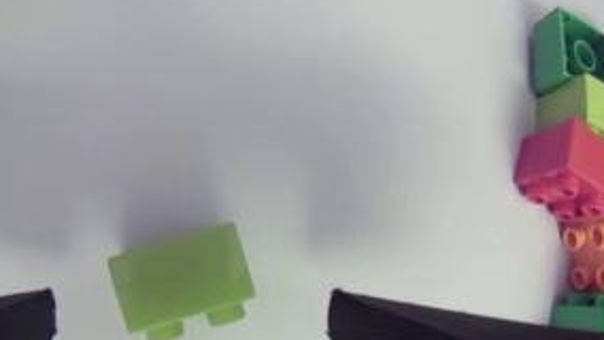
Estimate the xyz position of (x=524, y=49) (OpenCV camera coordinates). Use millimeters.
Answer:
(97, -50, 188)

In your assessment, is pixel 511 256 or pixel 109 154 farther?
pixel 511 256

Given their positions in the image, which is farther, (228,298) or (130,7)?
(130,7)

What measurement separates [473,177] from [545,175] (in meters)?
0.027

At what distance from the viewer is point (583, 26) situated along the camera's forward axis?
172 mm

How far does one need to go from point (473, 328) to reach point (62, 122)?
128mm

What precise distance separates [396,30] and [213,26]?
6.7cm

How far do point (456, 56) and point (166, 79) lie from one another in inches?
4.26

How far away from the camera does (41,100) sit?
0.137m

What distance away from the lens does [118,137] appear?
14.1cm

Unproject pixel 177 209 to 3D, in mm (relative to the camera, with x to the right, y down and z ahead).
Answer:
(-37, 12, 141)

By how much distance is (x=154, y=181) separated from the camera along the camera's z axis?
0.462 ft

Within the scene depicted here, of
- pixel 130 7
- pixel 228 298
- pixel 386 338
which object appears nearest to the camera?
pixel 386 338

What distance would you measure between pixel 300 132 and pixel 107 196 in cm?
6.4

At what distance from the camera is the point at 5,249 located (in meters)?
0.125

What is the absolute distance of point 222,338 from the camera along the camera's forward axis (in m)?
0.137

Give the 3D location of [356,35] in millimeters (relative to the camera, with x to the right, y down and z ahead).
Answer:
(21, -48, 168)

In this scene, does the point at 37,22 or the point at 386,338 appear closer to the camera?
the point at 386,338

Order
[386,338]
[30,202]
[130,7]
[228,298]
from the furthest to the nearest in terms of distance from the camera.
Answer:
[130,7] → [30,202] → [228,298] → [386,338]

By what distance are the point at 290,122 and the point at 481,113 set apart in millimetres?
75

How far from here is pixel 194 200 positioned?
14.3 centimetres

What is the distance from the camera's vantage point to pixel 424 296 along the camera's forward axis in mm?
155

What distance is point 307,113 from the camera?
0.516ft
